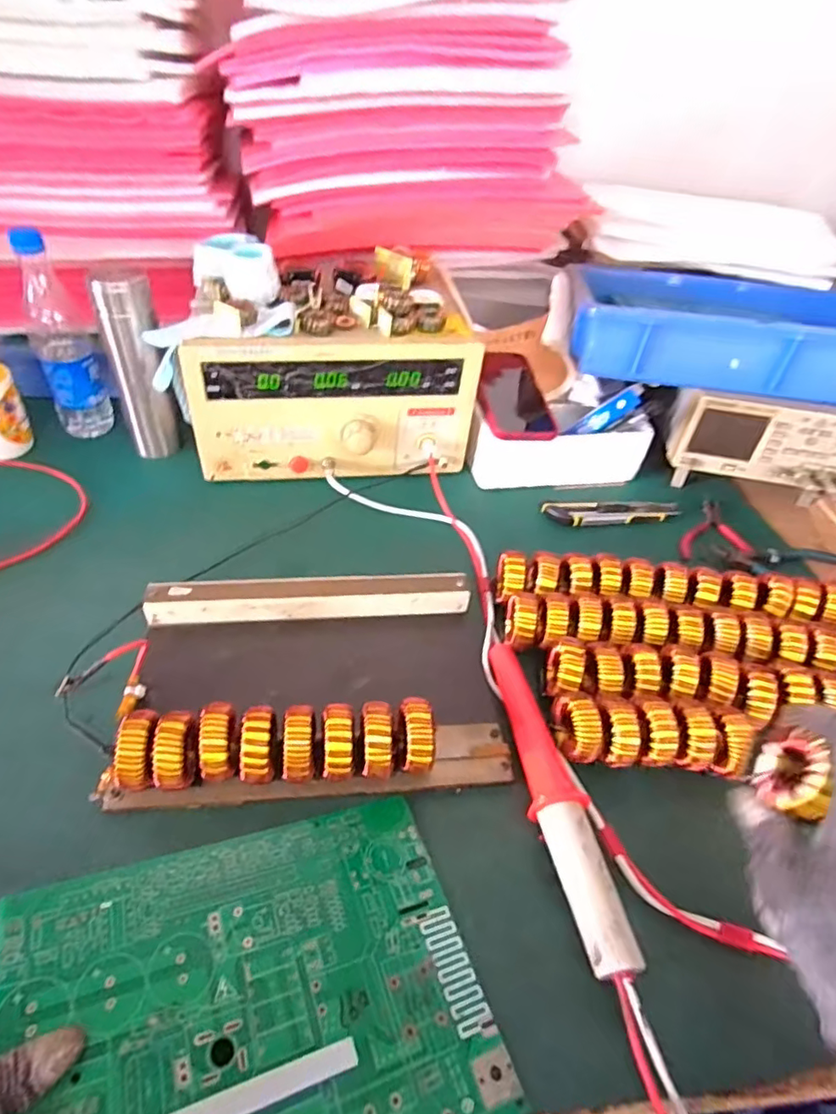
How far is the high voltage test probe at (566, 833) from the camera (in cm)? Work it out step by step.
Edge pixels: (492, 646), (630, 975)
True span ≈ 26.4 cm
Apparent span = √((630 - 492)² + (975 - 646)²) = 357 px
Focal length ≈ 560 px
Distance from the camera = focal length · true span / apparent span = 560 · 26.4 / 357 = 41.4 cm
